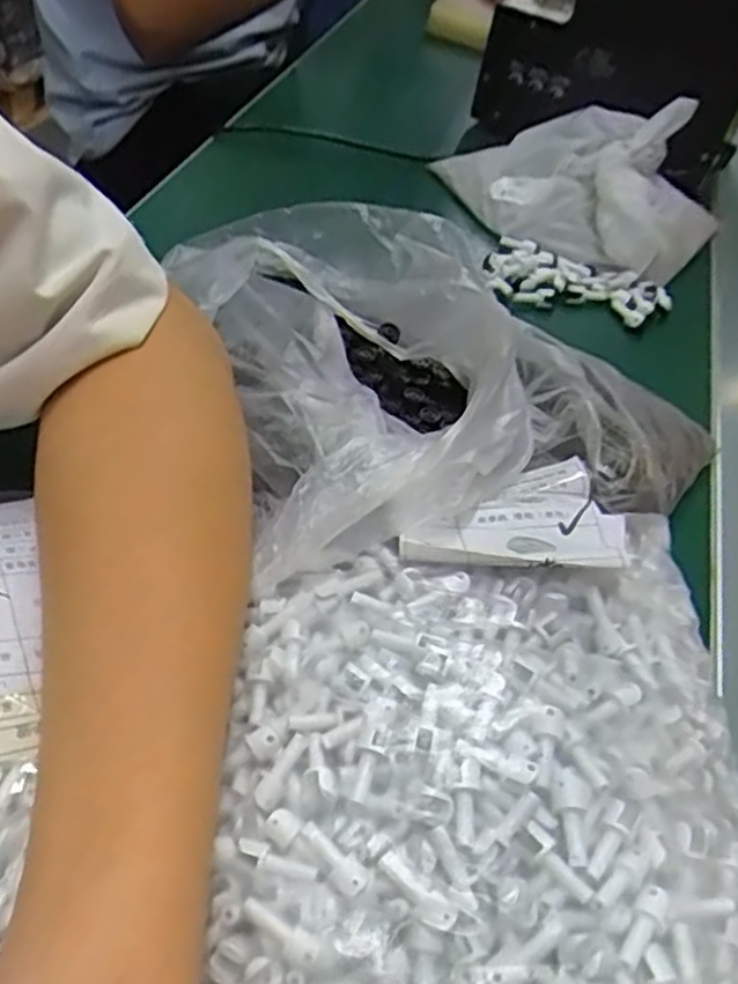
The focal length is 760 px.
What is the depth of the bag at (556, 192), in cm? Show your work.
Endpoints: (431, 165), (716, 225)
Real size ≈ 19.5 cm
Size in pixels = √((716 - 431)² + (225 - 165)²) = 291 px
Distance = focal length · real size / size in pixels = 760 · 19.5 / 291 = 50.9 cm
